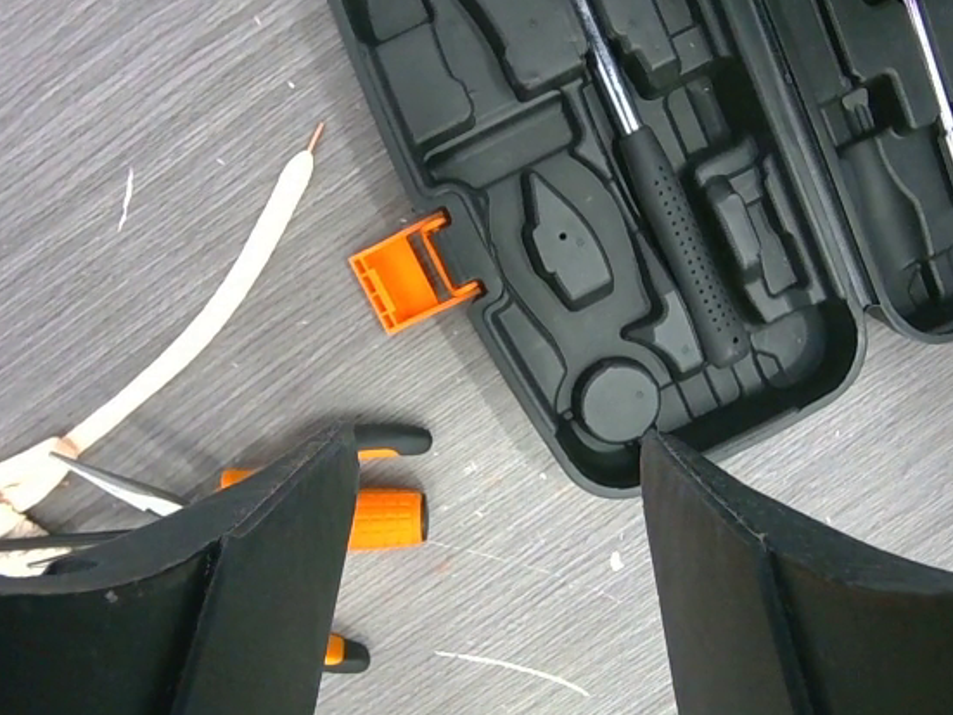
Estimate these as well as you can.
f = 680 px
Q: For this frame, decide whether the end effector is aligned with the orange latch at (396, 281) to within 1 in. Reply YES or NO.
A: NO
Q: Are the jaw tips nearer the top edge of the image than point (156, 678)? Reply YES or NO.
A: YES.
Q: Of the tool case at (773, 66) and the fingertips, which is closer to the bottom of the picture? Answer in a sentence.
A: The fingertips are closer to the bottom edge than the tool case at (773, 66).
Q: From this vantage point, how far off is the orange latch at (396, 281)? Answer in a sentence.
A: Its depth is about 11.4 in.
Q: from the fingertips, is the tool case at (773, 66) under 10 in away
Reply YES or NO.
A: YES
